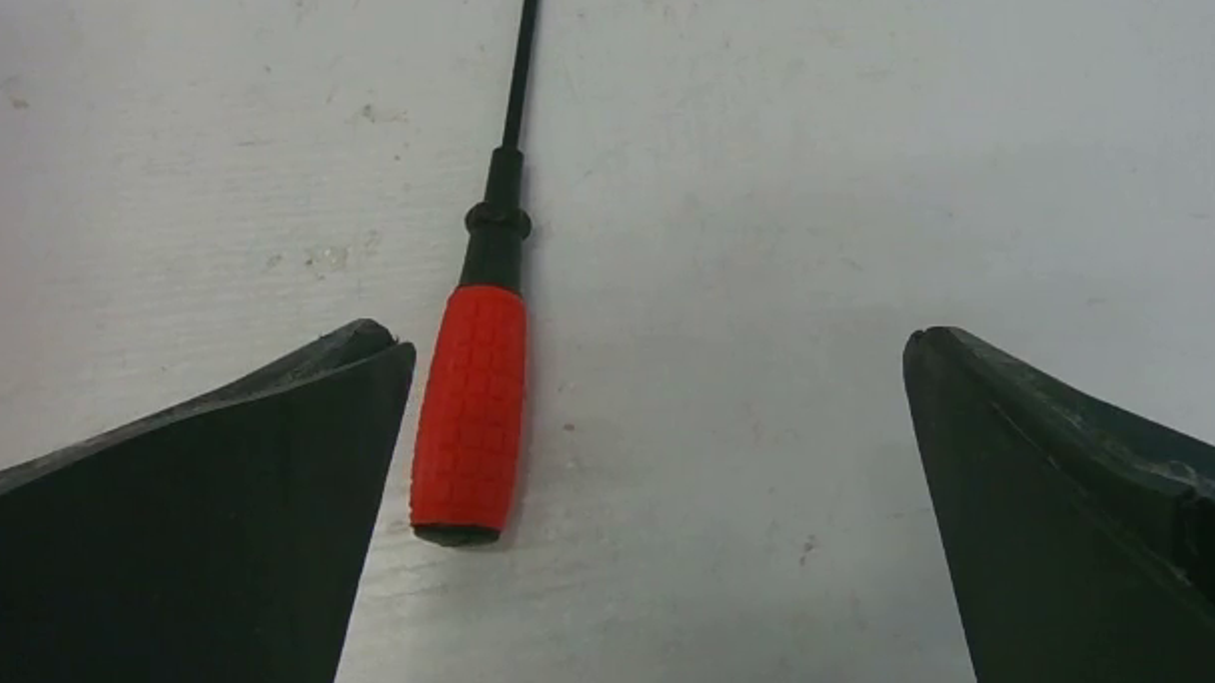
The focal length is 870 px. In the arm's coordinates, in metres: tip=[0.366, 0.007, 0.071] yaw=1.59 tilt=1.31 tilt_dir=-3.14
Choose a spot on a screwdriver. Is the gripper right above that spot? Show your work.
Screwdriver: pixel (475, 387)
Where the gripper would land: (639, 429)
Error right in the image ≈ -0.037 m
Error up in the image ≈ 0.004 m
Image right, in the arm's axes = (cos(yaw), sin(yaw)) = (cos(1.59), sin(1.59)) = (-0.019, 1.000)
Image up, in the arm's axes = (-sin(yaw), cos(yaw)) = (-1.000, -0.019)
Move = error right · image right + error up · image up = -0.037 · (-0.019, 1.000) + 0.004 · (-1.000, -0.019) = (-0.003, -0.037) m
Goal = tip + move = (0.366, 0.007) + (-0.003, -0.037) = (0.363, -0.030) m
Length of the move = √((-0.003)² + (-0.037)²) = 0.037 m
Lined up (within 0.02 m)? 0.037 ≥ 0.02, so no
